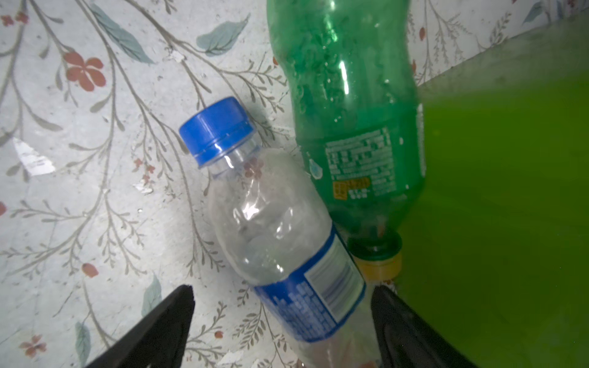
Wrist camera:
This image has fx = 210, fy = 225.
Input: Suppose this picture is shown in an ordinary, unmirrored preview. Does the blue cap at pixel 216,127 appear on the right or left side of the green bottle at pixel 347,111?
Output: Left.
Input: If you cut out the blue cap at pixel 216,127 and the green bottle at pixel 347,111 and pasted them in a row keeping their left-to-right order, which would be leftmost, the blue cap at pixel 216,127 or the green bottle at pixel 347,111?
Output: The blue cap.
